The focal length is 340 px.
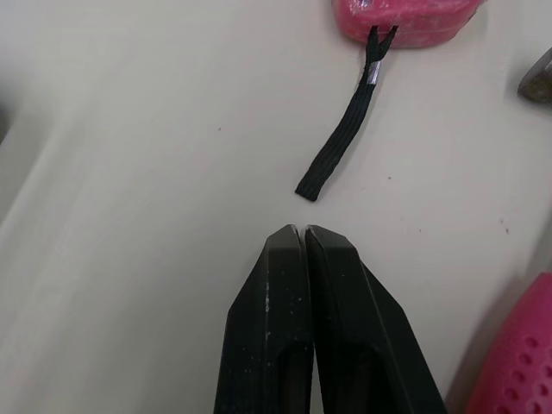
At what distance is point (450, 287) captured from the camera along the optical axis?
0.099m

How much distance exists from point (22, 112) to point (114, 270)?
0.067 meters

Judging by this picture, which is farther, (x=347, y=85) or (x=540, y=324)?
(x=347, y=85)

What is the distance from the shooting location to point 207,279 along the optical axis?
10.0 cm

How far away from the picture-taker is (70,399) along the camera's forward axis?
9.0 cm

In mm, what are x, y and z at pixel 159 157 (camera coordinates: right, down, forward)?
(-39, -18, 113)

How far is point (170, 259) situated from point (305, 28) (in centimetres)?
10.0

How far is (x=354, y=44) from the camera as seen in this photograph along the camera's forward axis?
0.412 ft

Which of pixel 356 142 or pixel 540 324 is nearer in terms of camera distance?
pixel 540 324

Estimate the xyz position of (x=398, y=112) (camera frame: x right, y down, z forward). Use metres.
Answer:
(0.044, -0.034, 0.116)

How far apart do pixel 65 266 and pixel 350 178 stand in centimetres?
9.3

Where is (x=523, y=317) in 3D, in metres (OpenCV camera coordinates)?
(0.064, 0.028, 0.085)

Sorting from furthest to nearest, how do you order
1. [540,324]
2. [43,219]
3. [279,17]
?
[279,17] → [43,219] → [540,324]

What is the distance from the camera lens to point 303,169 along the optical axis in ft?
0.361

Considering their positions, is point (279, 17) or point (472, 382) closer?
point (472, 382)

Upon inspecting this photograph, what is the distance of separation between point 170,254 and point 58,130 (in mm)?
60

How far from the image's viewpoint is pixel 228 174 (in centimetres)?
11.0

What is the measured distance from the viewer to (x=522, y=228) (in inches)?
4.15

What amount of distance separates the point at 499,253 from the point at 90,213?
0.424ft

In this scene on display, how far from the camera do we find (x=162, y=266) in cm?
10.1

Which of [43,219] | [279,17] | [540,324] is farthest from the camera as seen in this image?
[279,17]

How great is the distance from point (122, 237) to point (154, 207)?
0.013 metres

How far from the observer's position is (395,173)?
110mm
